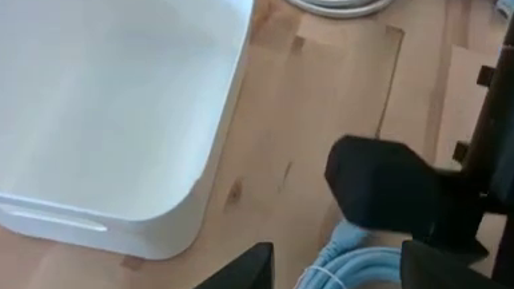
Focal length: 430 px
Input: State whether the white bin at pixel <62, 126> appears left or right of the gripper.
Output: In the photo, the white bin at pixel <62, 126> is found to the left of the gripper.
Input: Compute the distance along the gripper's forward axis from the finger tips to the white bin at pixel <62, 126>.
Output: The axial distance from the jaws to the white bin at pixel <62, 126> is 0.195 meters.
